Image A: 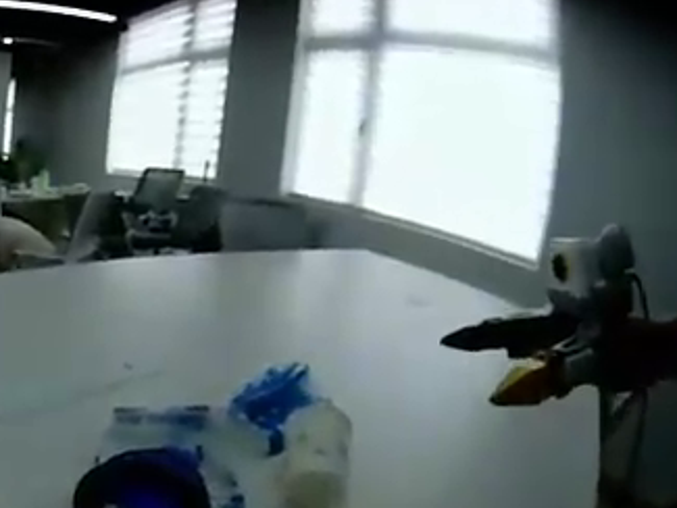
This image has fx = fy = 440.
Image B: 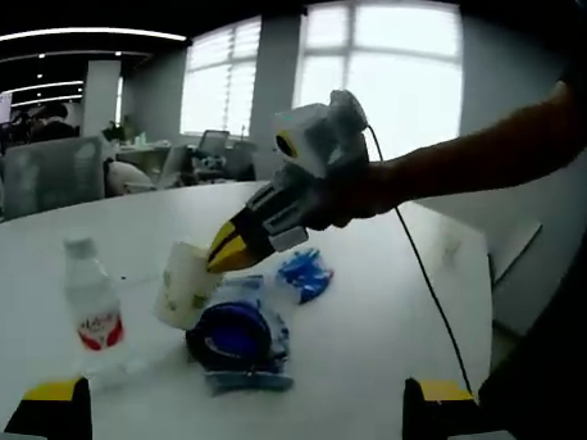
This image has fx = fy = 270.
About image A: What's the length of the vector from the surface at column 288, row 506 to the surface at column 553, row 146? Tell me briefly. ~235 cm
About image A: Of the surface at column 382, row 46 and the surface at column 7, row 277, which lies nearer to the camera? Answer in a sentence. The surface at column 7, row 277 is in front.
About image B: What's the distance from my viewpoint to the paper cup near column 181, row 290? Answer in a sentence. The camera is 26 cm from the paper cup near column 181, row 290.
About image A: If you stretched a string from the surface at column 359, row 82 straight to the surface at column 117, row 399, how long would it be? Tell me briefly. ~276 cm
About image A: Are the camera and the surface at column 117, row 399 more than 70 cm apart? No
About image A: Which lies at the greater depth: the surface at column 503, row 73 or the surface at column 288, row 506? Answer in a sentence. That's the surface at column 503, row 73.
